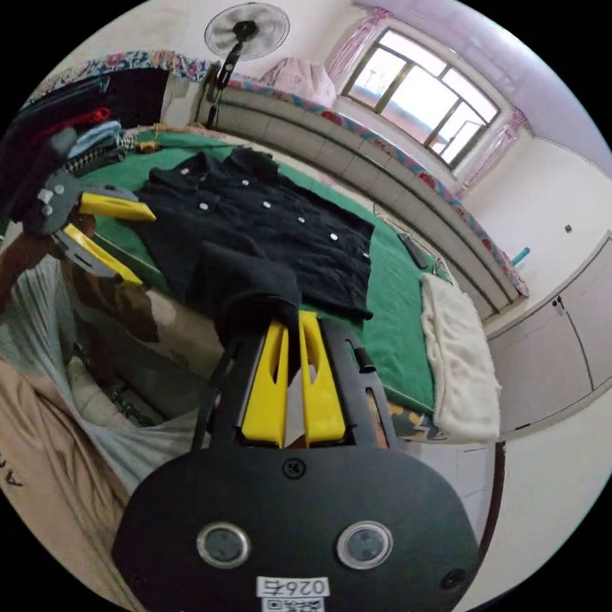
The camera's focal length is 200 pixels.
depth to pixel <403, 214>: 1697 millimetres
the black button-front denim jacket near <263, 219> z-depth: 544 millimetres
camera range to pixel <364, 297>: 533 millimetres
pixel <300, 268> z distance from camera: 486 millimetres
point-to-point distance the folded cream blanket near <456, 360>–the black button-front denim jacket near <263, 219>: 779 millimetres
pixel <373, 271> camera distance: 655 millimetres
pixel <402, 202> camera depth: 1621 millimetres
